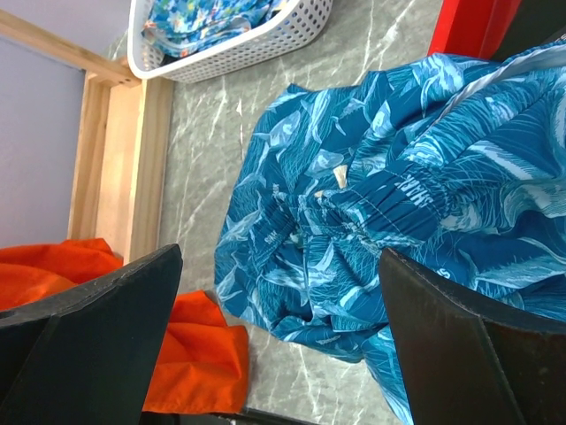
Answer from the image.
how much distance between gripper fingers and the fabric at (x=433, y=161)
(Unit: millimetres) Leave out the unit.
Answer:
80
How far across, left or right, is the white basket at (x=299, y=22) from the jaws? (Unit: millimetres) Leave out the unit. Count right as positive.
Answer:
+13
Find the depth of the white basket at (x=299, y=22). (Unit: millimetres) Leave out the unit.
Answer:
396
